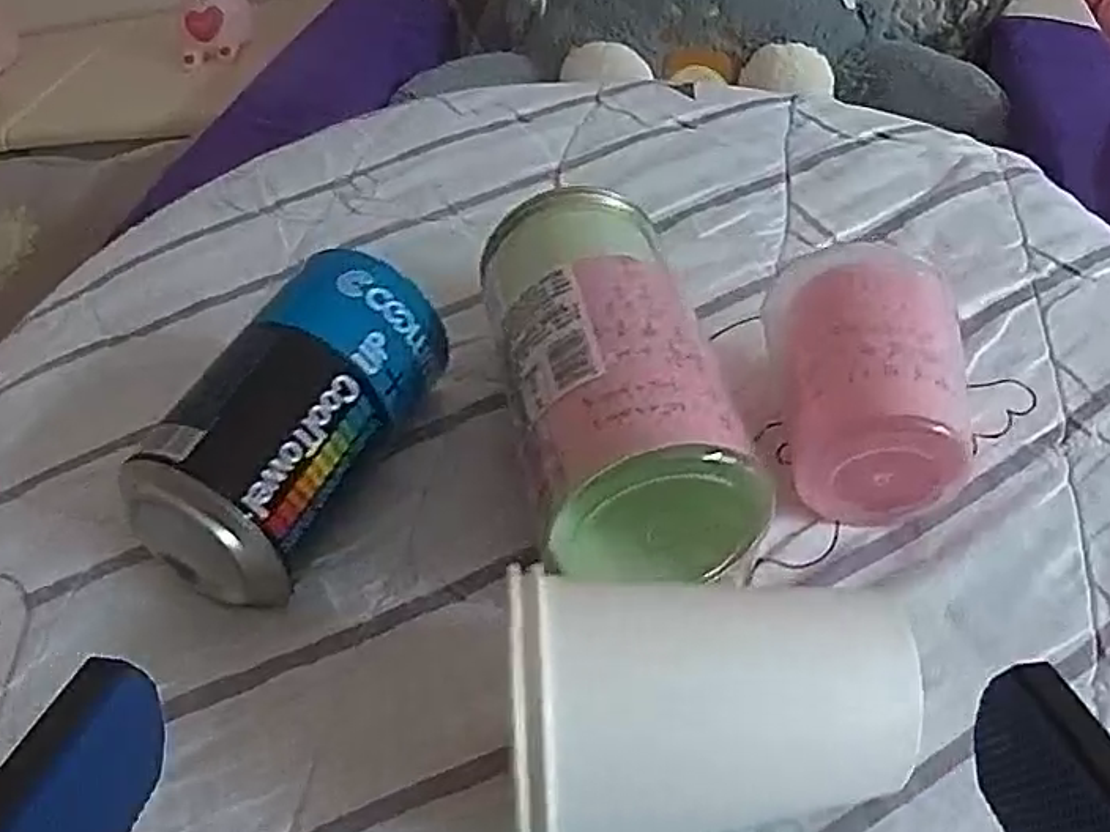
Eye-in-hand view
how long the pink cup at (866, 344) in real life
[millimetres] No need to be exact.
88
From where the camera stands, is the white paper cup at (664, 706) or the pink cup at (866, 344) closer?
white paper cup
